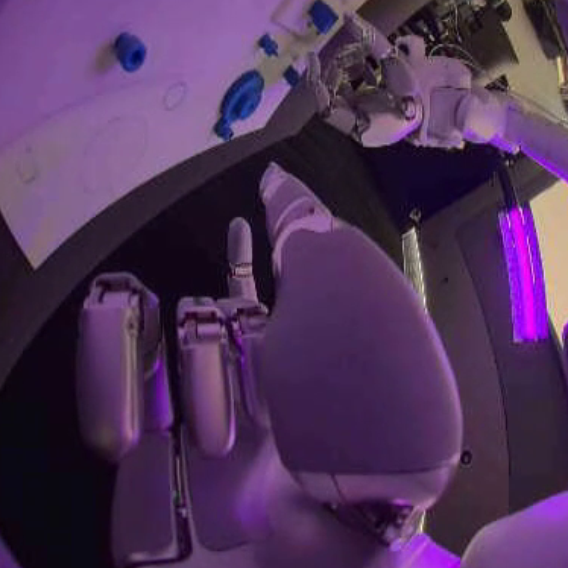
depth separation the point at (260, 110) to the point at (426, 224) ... 168 centimetres.
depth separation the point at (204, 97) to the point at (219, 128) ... 6 centimetres.
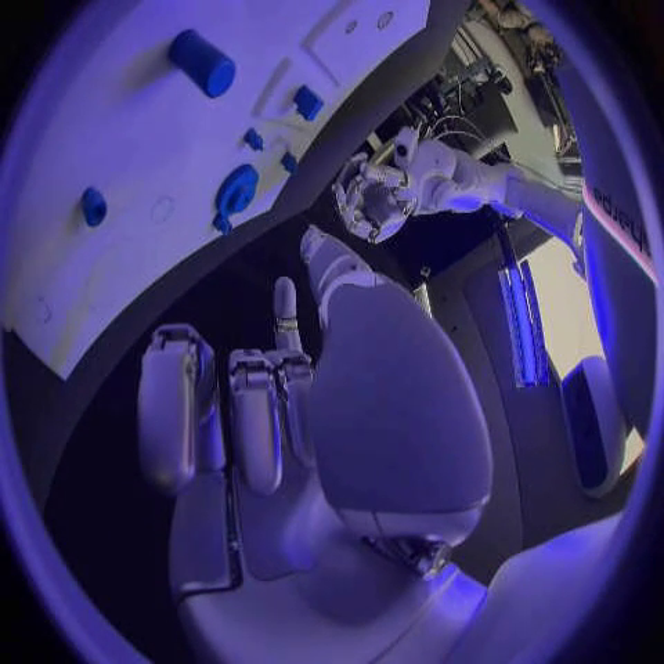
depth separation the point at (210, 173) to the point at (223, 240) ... 14 centimetres.
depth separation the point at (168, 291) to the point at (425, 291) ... 195 centimetres.
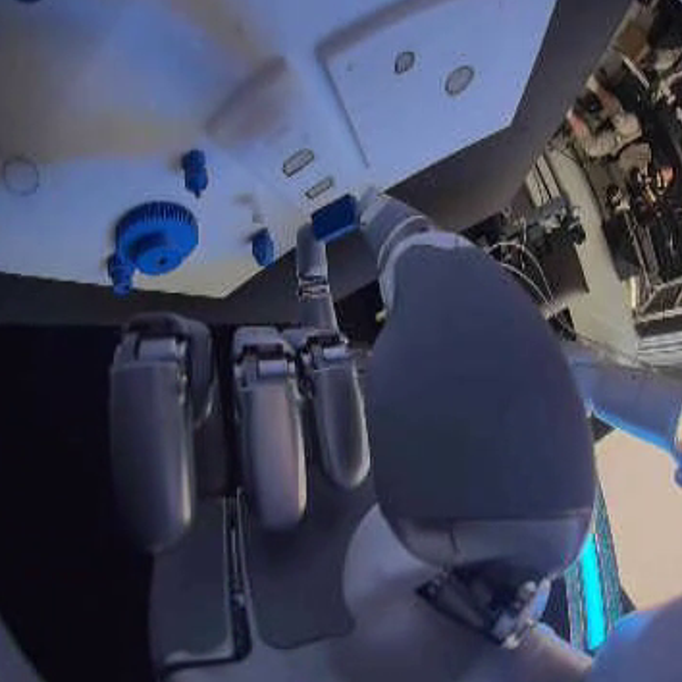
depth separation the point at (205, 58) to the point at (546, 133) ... 16 centimetres.
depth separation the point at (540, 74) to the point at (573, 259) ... 82 centimetres.
